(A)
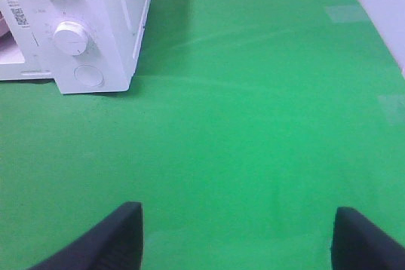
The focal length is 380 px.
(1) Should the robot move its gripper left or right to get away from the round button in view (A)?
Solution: right
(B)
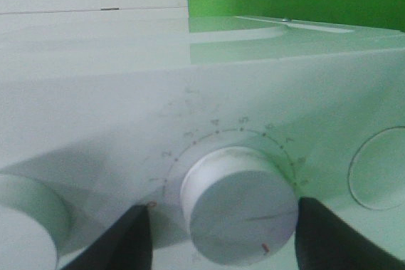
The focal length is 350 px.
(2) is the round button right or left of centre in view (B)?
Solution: right
